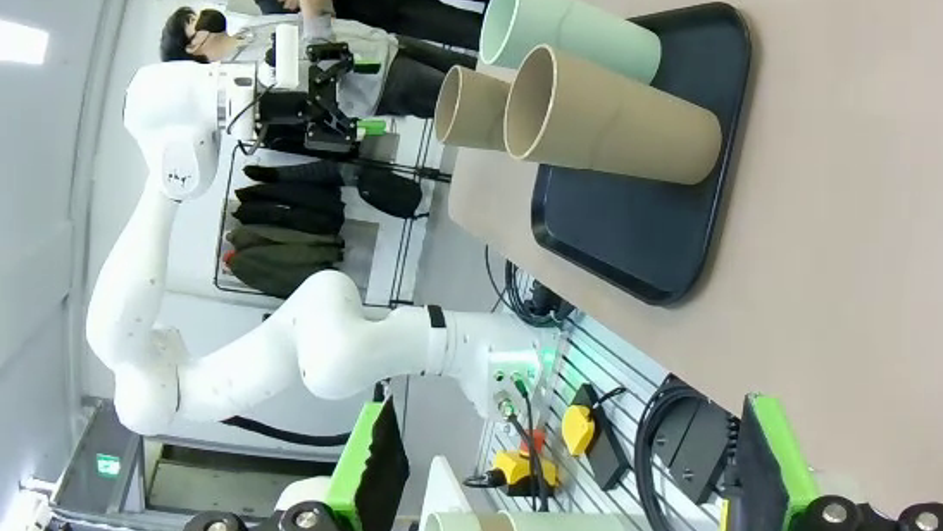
width of the tan cup located at (580, 116): 7.0 cm.
measured distance the black tray located at (633, 231) to the tan cup located at (580, 116): 19.2 cm.
the tan cup located at (580, 116) longest dimension: 17.3 cm.
camera-nearest of the black tray and the tan cup located at (580, 116): The tan cup.
